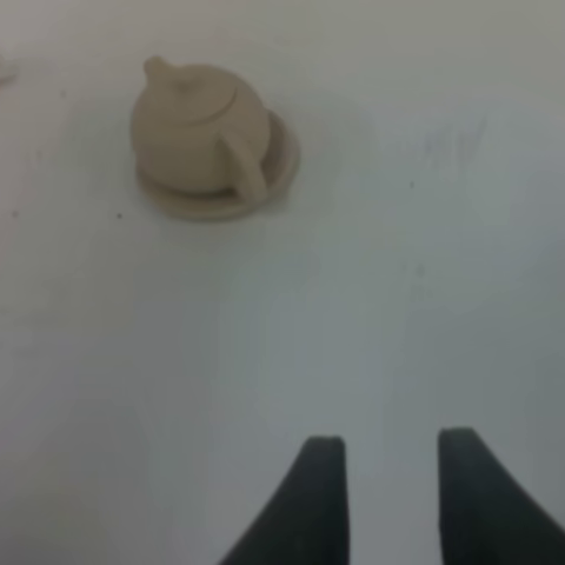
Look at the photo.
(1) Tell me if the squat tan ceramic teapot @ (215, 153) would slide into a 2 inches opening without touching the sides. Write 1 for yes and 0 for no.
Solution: 0
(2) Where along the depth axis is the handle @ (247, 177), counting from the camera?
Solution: 17.4 inches
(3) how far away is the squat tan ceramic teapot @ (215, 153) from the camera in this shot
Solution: 16.9 inches
